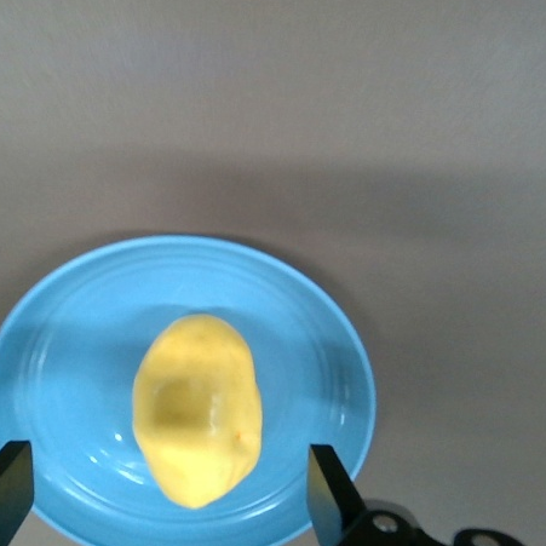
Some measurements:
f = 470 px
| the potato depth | 20 centimetres. |
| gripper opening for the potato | 6 centimetres. |
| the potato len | 9 centimetres. |
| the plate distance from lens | 25 centimetres. |
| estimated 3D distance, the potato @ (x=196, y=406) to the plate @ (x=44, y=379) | 9 centimetres. |
